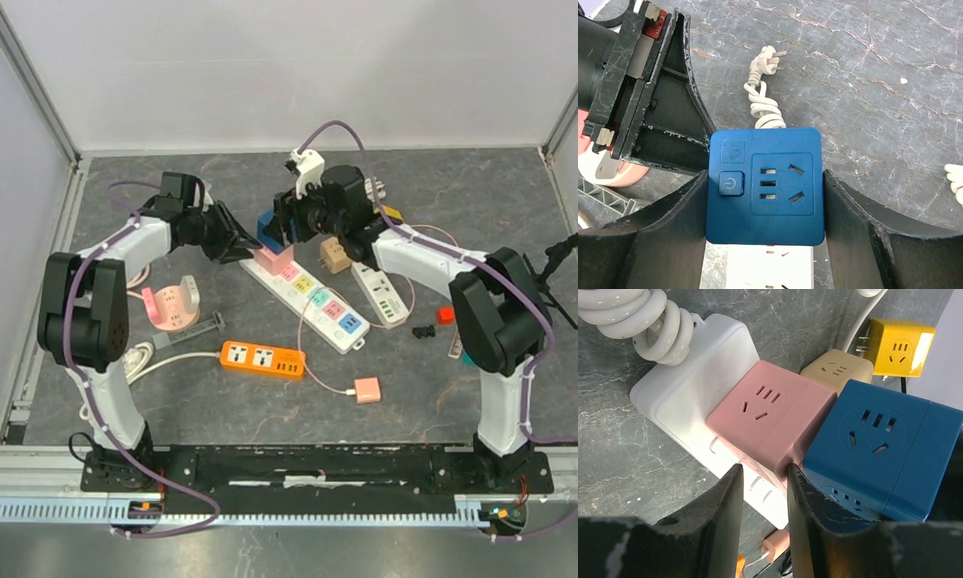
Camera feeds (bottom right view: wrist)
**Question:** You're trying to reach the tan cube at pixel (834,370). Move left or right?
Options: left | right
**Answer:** right

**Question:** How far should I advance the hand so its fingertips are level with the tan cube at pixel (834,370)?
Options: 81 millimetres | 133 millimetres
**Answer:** 133 millimetres

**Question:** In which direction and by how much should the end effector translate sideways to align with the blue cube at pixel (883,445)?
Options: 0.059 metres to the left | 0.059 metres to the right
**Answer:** 0.059 metres to the right

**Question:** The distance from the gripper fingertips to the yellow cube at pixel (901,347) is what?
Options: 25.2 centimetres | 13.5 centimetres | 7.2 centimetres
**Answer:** 25.2 centimetres

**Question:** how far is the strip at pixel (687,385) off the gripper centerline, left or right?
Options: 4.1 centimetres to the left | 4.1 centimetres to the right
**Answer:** 4.1 centimetres to the left

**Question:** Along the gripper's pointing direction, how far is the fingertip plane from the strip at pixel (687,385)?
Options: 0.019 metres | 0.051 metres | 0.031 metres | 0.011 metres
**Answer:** 0.031 metres

